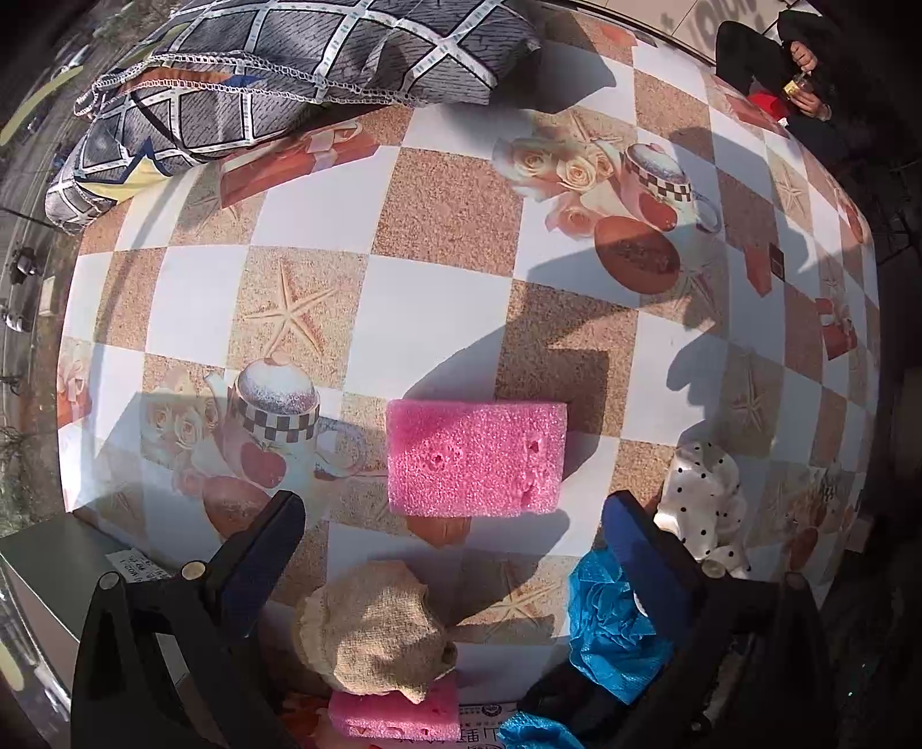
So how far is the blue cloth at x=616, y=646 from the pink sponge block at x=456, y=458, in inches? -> 5.0 inches.
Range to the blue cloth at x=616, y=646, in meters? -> 0.128 meters.
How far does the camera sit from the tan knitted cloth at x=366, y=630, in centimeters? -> 11.8 centimeters.
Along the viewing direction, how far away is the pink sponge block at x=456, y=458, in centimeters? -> 13.4 centimeters.
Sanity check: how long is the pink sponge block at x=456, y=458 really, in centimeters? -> 6.9 centimeters.
